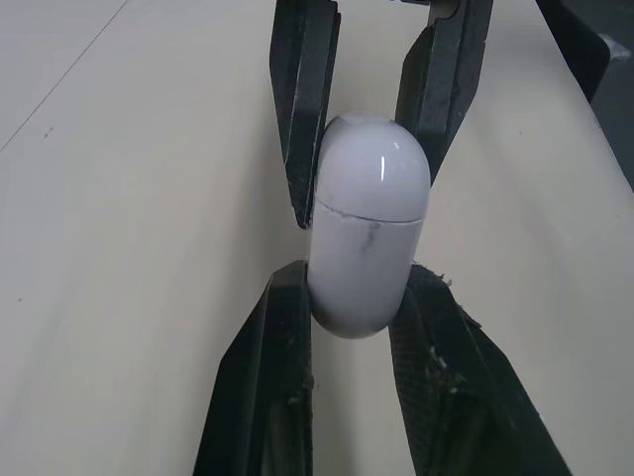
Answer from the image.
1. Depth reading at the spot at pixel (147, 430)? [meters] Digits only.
0.146
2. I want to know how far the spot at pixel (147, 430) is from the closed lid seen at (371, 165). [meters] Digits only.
0.138
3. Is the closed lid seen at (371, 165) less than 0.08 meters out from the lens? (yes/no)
Yes
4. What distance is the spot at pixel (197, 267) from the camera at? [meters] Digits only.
0.190
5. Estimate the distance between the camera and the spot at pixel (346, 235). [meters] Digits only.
0.068
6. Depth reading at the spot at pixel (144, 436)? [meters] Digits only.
0.145
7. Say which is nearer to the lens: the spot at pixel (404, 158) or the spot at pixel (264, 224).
spot at pixel (404, 158)
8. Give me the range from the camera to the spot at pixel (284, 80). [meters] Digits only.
0.088
